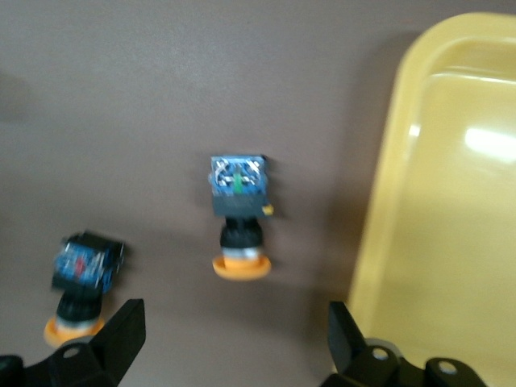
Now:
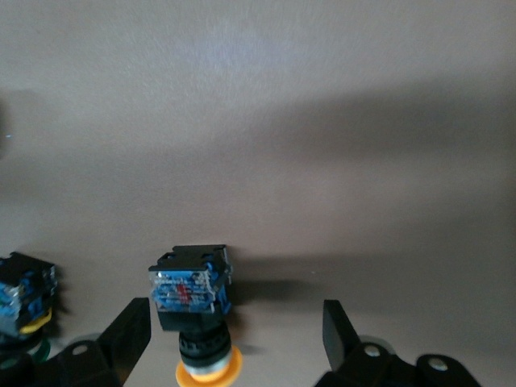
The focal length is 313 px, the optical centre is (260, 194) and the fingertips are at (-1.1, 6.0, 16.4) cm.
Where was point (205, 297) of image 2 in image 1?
[94, 273]
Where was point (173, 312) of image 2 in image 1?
[66, 278]
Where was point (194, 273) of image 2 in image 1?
[94, 252]
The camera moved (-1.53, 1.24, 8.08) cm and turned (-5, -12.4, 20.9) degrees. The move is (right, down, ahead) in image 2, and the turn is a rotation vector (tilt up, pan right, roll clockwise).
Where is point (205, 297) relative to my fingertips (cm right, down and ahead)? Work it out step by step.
Same point in image 1: (94, 273)
Lens distortion: small
Corrected for the turn = (94, 273) rotated by (5, 12.4, -20.9) degrees = (204, 277)
Shift in y = 277 − 297 = -20 px
Pixels from centre = 277 − 194 = 83 px
Depth = (focal length × move down − pixels from centre × move ahead) ÷ shift = (313 × 1.24 − 83 × 8.08) ÷ (-20) = (388.12 − 670.64) ÷ (-20) = -282.52 ÷ (-20) = 14.1 cm
Right of the camera = (x − centre x) × depth ÷ focal length = (205 − 260) × 14.1 ÷ 313 = -2.5 cm
Down from the camera = (y − centre y) × depth ÷ focal length = (297 − 194) × 14.1 ÷ 313 = 4.6 cm
Offset = (right, down, depth) − fingertips = (-2.5, 4.6, 14.1) − (-1.1, 6.0, 16.4) = (-1.4, -1.4, -2.3) cm
Would the fingertips close on that exact spot? maybe
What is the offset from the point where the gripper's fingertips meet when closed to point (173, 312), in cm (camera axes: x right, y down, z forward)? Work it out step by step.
Same point in image 1: (66, 278)
Lens distortion: small
Corrected for the turn = (66, 278) rotated by (5, 12.4, -20.9) degrees = (184, 288)
Shift in y = 288 − 312 = -24 px
Pixels from centre = 288 − 194 = 94 px
Depth = (focal length × move down − pixels from centre × move ahead) ÷ shift = (313 × 1.24 − 94 × 8.08) ÷ (-24) = (388.12 − 759.52) ÷ (-24) = -371.4 ÷ (-24) = 15.5 cm
Right of the camera = (x − centre x) × depth ÷ focal length = (173 − 260) × 15.5 ÷ 313 = -4.3 cm
Down from the camera = (y − centre y) × depth ÷ focal length = (312 − 194) × 15.5 ÷ 313 = 5.8 cm
Offset = (right, down, depth) − fingertips = (-4.3, 5.8, 15.5) − (-1.1, 6.0, 16.4) = (-3.2, -0.2, -0.9) cm
Would the fingertips close on that exact spot? maybe
